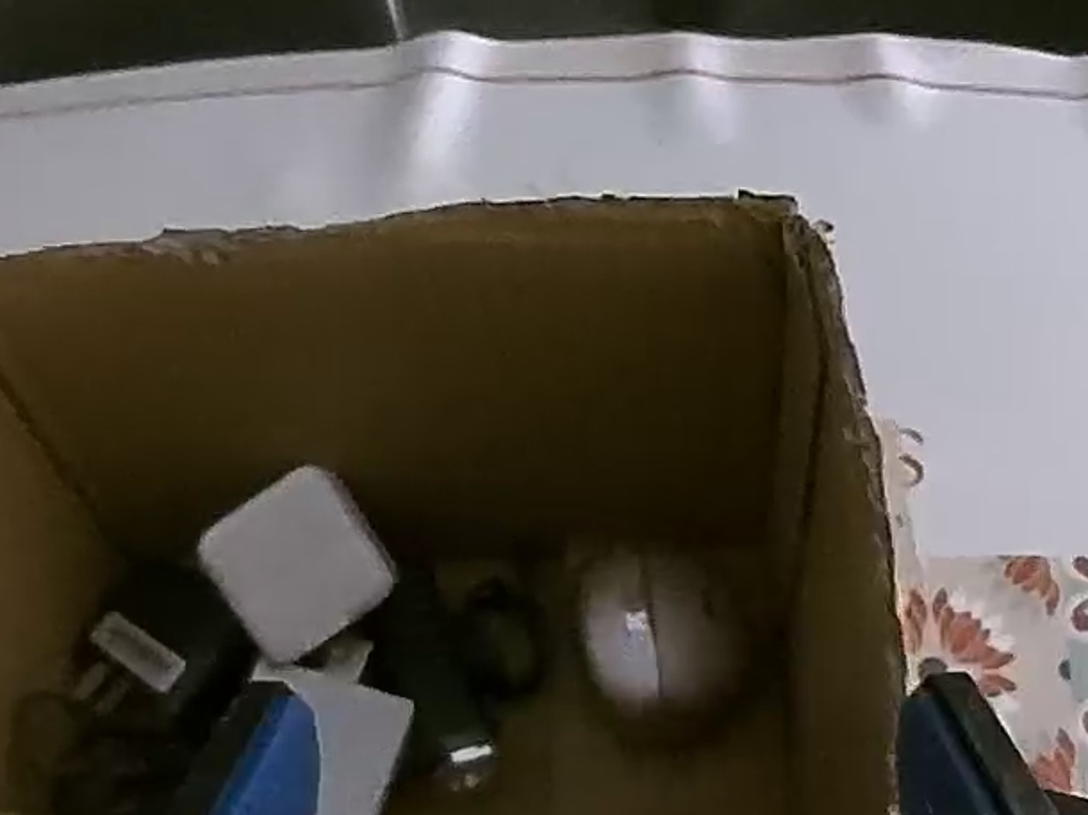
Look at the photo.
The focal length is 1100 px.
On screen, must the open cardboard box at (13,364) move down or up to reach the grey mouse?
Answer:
Down
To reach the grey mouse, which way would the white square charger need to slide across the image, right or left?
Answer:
Right
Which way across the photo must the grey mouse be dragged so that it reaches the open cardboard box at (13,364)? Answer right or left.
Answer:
Left
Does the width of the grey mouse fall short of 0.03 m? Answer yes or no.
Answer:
No
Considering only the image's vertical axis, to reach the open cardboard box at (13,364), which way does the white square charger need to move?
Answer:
Up
